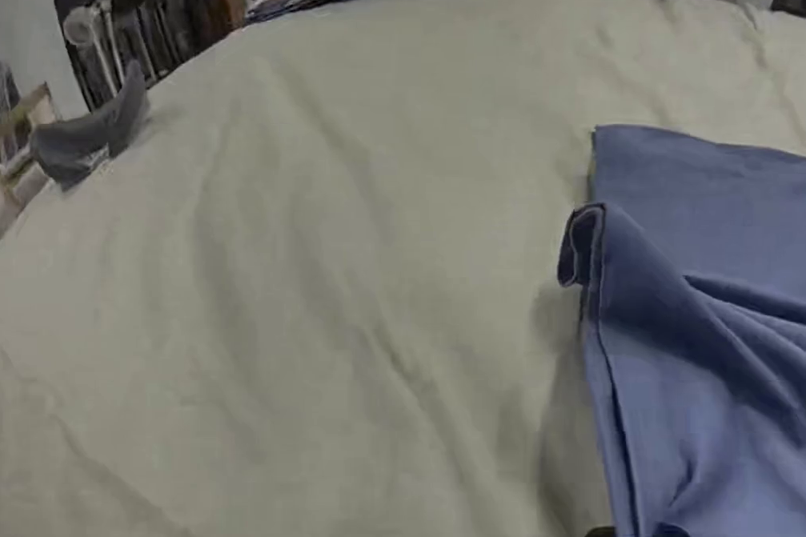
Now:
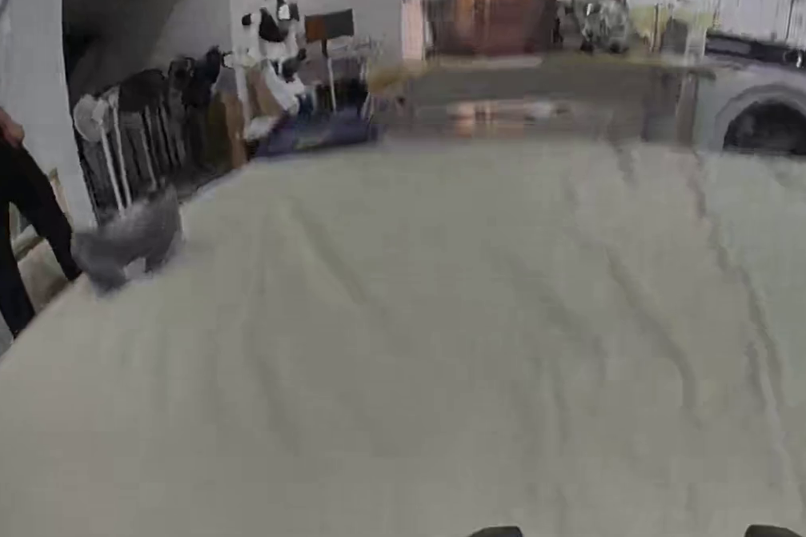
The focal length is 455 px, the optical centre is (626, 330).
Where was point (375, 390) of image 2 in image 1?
[346, 259]
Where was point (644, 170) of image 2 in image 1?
[690, 18]
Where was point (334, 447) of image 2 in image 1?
[289, 339]
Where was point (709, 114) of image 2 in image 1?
out of view
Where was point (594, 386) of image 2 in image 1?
hidden
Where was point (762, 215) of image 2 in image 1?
out of view
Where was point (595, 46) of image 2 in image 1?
out of view
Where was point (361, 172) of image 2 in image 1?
[359, 22]
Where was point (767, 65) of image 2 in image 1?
out of view
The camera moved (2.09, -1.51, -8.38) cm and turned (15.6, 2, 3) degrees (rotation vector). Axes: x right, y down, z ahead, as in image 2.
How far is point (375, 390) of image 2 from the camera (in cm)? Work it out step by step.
In image 1: (346, 259)
Lens distortion: too large to triangulate
Estimated depth ≈ 29.8 cm
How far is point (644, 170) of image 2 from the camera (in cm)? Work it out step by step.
In image 1: (690, 18)
Lens distortion: too large to triangulate
Estimated depth ≈ 74.9 cm
